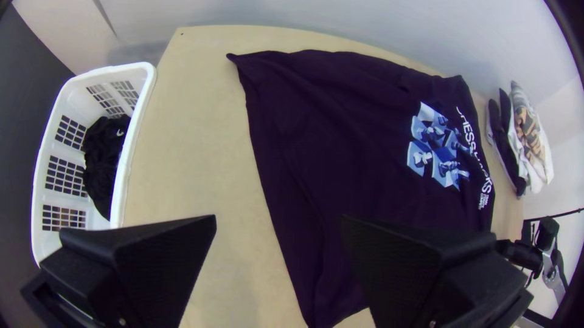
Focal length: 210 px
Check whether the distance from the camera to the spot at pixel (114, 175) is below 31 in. Yes.
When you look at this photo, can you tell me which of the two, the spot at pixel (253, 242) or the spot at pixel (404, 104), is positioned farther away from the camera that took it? The spot at pixel (404, 104).
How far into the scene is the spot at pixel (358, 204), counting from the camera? Approximately 12.3 in.
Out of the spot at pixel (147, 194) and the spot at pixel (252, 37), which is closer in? The spot at pixel (147, 194).
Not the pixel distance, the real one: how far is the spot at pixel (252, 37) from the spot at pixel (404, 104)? Approximately 13.4 in.
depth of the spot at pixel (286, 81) Approximately 13.4 in.
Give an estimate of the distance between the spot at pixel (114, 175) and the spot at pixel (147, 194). Approximately 12.8 in.
